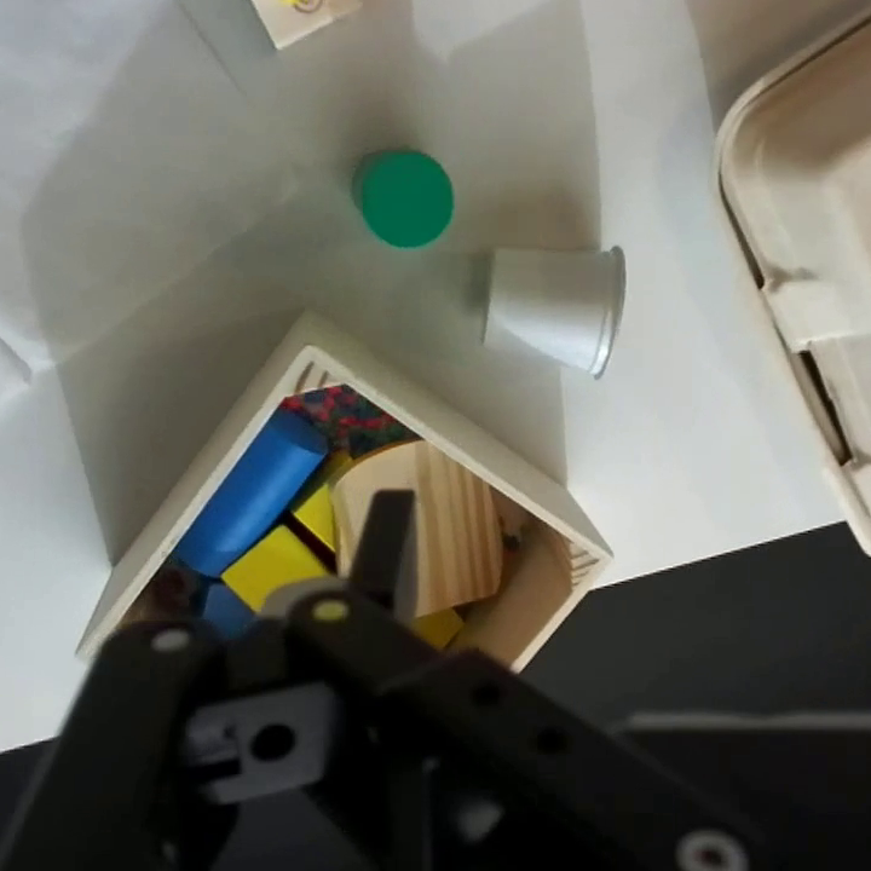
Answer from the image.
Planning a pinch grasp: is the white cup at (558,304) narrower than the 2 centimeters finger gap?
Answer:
No.
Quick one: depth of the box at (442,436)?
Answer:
29.0 centimeters.
